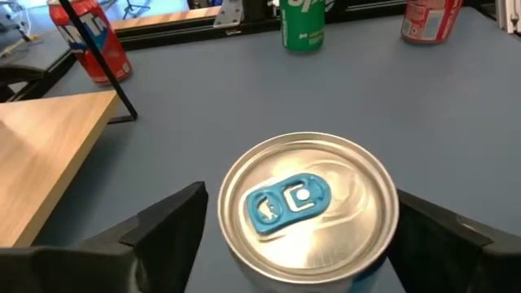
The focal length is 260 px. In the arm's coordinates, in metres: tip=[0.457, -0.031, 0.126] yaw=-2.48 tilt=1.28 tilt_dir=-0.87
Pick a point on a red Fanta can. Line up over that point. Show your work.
Red Fanta can: pixel (431, 15)
Where the gripper would land: (287, 195)
Gap right in the image ≈ 0.214 m
Gap up in the image ≈ 0.310 m
Image right, in the arm's axes = (cos(yaw), sin(yaw)) = (cos(-2.48), sin(-2.48)) = (-0.789, -0.614)
Image up, in the arm's axes = (-sin(yaw), cos(yaw)) = (0.614, -0.789)
Move = gap right × image right + gap up × image up = 0.214 × (-0.789, -0.614) + 0.310 × (0.614, -0.789) = (0.021, -0.376) m
Goal = tip + move = (0.457, -0.031) + (0.021, -0.376) = (0.478, -0.407) m
Distance to move = √(0.021² + (-0.376)²) = 0.377 m
Already lined up (within 0.02 m)? 0.377 ≥ 0.02, so no
